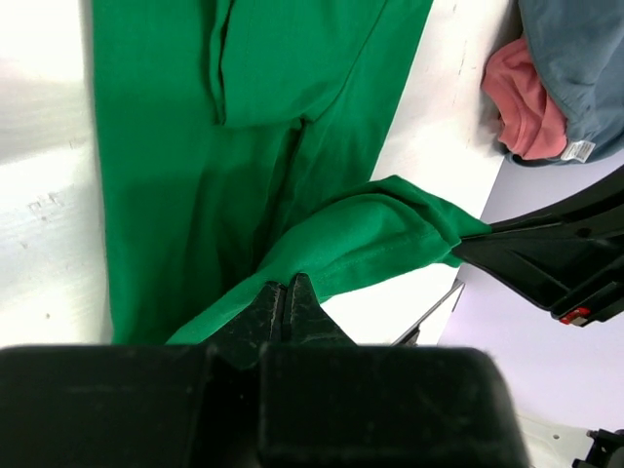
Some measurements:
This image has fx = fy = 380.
Question: How far is it from the coral t-shirt at pixel x=522, y=107 over to the blue-grey t-shirt at pixel x=575, y=58? Answer in a sentence.
Answer: The distance from the coral t-shirt at pixel x=522, y=107 to the blue-grey t-shirt at pixel x=575, y=58 is 67 mm.

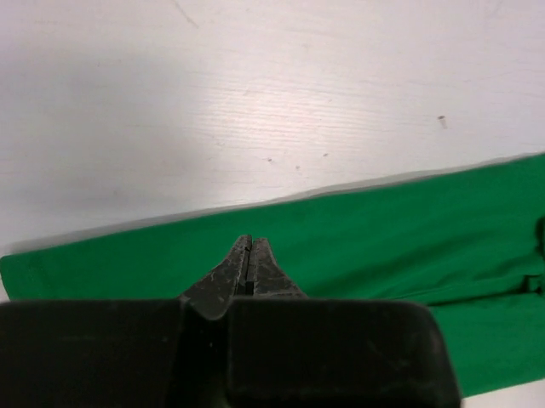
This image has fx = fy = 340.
Question: How far is it from the green shirt at pixel x=384, y=229 over to the surface at x=498, y=281? Answer in a sentence.
Answer: The distance from the green shirt at pixel x=384, y=229 to the surface at x=498, y=281 is 126 mm.

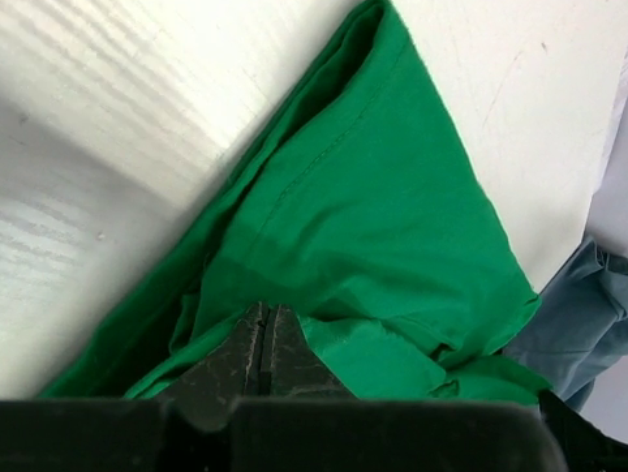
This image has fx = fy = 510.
Question: How far is it from the surface at x=404, y=69 over to the green t-shirt at pixel x=378, y=200? Answer in a sentence.
Answer: The distance from the surface at x=404, y=69 to the green t-shirt at pixel x=378, y=200 is 63 mm.

